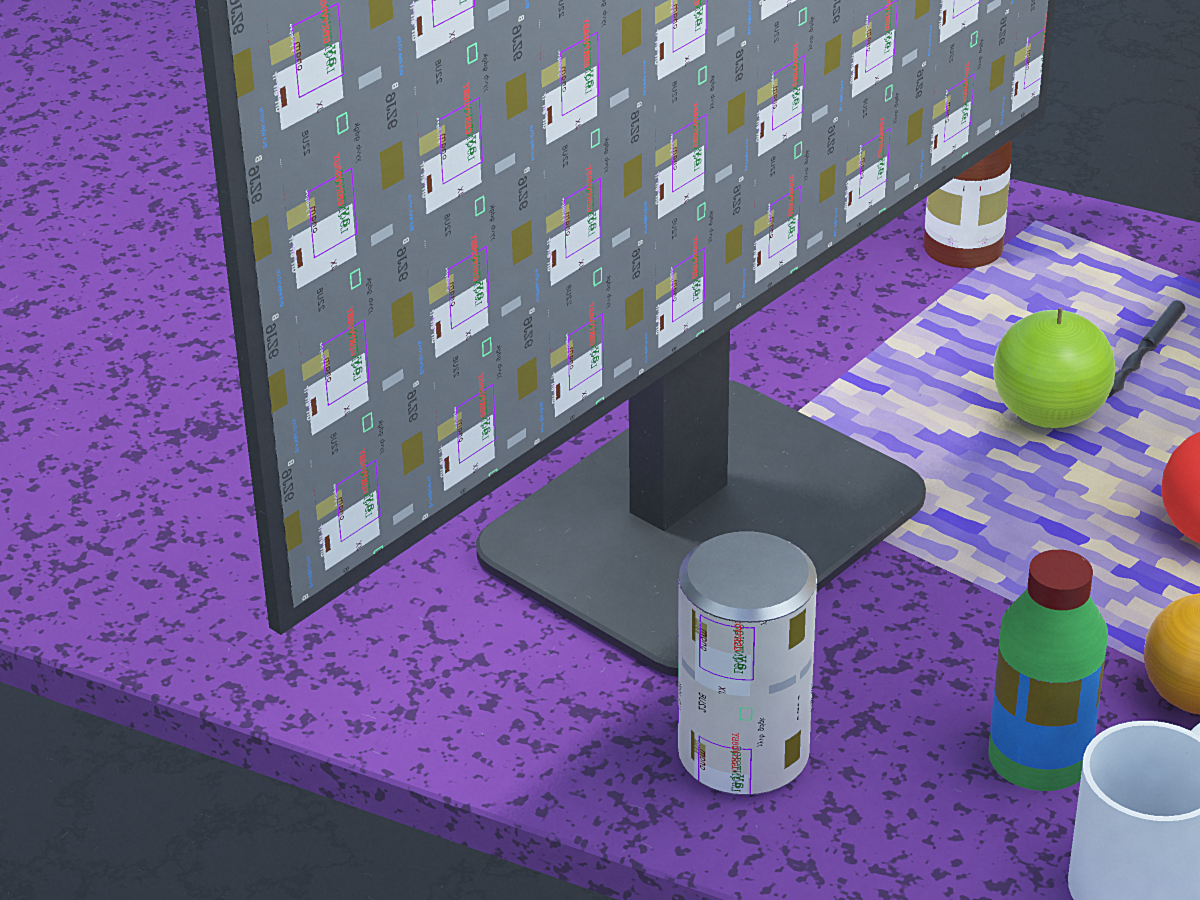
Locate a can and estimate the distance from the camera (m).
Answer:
(745, 662), 1.284 m

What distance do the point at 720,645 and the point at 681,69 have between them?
0.279 m

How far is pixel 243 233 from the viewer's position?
1122 mm

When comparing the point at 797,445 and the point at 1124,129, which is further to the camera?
the point at 1124,129

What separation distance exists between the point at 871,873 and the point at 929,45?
46.4 cm

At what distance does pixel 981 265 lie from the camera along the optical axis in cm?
171.5

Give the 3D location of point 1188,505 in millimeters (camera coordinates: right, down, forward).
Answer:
(318, 30, 1460)

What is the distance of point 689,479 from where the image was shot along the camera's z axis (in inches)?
58.72

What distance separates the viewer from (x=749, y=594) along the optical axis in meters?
1.277

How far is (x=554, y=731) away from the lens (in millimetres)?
1382

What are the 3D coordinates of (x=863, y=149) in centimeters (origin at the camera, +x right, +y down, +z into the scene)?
(14.3, -16.4, 147.0)

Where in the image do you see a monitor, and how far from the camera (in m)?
[570,268], 1.308 m

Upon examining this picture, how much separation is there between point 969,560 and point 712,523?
143 millimetres

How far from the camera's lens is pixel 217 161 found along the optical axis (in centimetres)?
110.1

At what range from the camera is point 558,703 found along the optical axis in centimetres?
139.8

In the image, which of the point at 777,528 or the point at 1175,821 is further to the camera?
the point at 777,528

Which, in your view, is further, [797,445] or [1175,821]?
[797,445]

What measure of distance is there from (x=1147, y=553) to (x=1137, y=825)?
0.293 m

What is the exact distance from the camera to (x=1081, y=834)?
1.258 m
